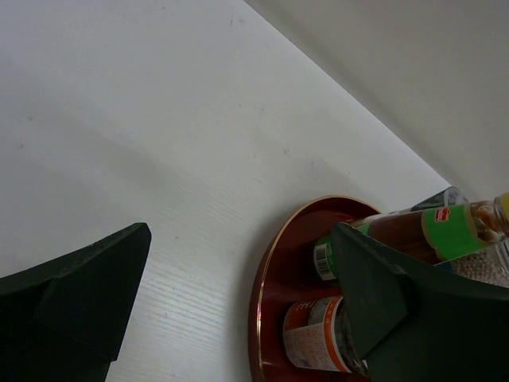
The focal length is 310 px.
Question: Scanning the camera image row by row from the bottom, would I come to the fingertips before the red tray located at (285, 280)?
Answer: no

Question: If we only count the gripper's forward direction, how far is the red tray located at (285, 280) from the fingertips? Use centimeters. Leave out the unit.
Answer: 4.6

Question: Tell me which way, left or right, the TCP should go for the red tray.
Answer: right

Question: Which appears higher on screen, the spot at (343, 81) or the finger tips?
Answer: the spot at (343, 81)

